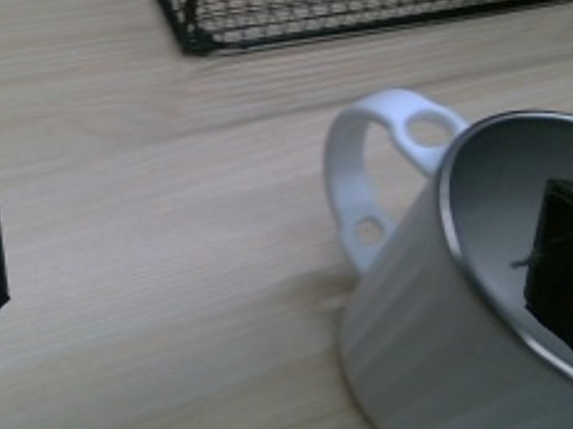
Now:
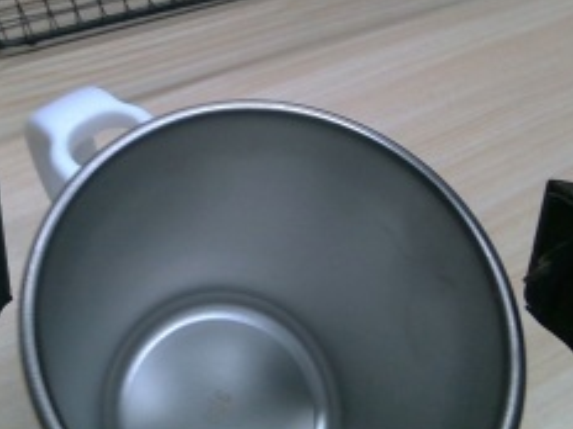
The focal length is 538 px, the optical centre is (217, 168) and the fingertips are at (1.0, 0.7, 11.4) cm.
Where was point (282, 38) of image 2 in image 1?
[450, 66]
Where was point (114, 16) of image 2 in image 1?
[311, 31]
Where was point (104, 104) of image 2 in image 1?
[425, 104]
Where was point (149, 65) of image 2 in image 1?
[341, 76]
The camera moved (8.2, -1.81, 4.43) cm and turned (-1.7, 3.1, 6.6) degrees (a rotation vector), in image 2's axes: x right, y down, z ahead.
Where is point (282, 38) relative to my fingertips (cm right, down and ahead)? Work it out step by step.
Match in image 1: (450, 66)
Lens distortion: small
With the camera's turn undone = (450, 66) rotated by (1.7, -3.1, -6.6) degrees = (404, 28)
Parallax in x = 404 - 282 = 122 px
Pixels from centre = 404 - 217 = 187 px
Depth = (focal length · move right - pixels from centre · move ahead) / parallax = (538 · 8.2 - 187 · 4.43) / 122 = (4411.6 - 828.41) / 122 = 3583.19 / 122 = 29.4 cm
Right of the camera = (x - centre x) · depth / focal length = (282 - 217) · 29.4 / 538 = 3.6 cm
Down from the camera = (y - centre y) · depth / focal length = (38 - 168) · 29.4 / 538 = -7.1 cm
From the fingertips = (right, down, depth) - fingertips = (3.6, -7.1, 29.4) - (1.0, 0.7, 11.4) = (2.6, -7.8, 18.0) cm
If I closed now, would that point be between the fingertips? no
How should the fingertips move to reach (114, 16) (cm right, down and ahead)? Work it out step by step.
Match in image 1: (311, 31)
Lens distortion: small
With the camera's turn undone = (311, 31) rotated by (1.7, -3.1, -6.6) degrees = (265, 7)
Parallax in x = 265 - 114 = 151 px
Pixels from centre = 265 - 217 = 48 px
Depth = (focal length · move right - pixels from centre · move ahead) / parallax = (538 · 8.2 - 48 · 4.43) / 151 = (4411.6 - 212.64) / 151 = 4198.96 / 151 = 27.8 cm
Right of the camera = (x - centre x) · depth / focal length = (114 - 217) · 27.8 / 538 = -5.3 cm
Down from the camera = (y - centre y) · depth / focal length = (16 - 168) · 27.8 / 538 = -7.9 cm
From the fingertips = (right, down, depth) - fingertips = (-5.3, -7.9, 27.8) - (1.0, 0.7, 11.4) = (-6.3, -8.6, 16.4) cm
If I closed now, would that point be between the fingertips? no
